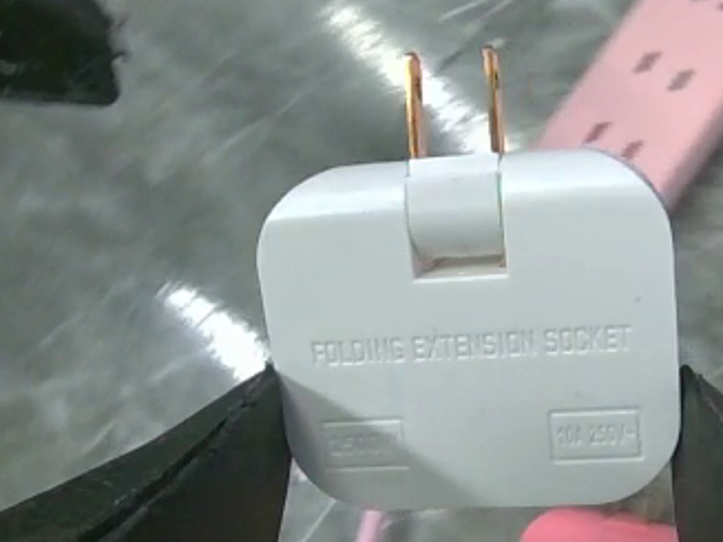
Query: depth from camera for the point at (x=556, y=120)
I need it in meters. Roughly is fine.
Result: Roughly 0.27 m from the viewpoint.
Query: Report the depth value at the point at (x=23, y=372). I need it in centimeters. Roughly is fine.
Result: Looks like 34 cm.
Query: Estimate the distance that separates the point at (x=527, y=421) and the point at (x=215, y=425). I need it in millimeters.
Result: Roughly 47 mm in a straight line.
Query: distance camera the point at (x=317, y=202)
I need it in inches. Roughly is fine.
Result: The point at (x=317, y=202) sits about 5 in away.
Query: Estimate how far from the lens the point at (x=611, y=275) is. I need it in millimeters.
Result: Its depth is about 125 mm.
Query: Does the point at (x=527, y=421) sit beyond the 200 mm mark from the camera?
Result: no
